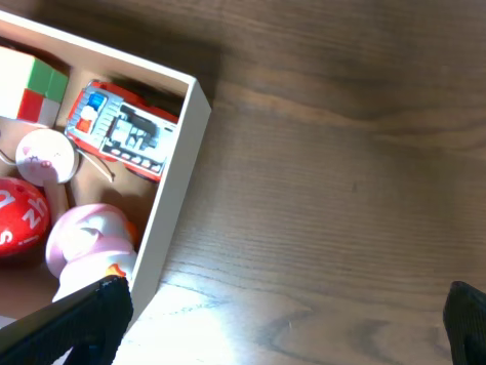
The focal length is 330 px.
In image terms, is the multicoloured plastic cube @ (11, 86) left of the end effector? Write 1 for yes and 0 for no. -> 1
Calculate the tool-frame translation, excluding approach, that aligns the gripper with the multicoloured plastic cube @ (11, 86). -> 202 millimetres to the left / 35 millimetres up
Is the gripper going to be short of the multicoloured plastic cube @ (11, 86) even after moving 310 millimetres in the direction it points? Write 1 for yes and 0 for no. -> 0
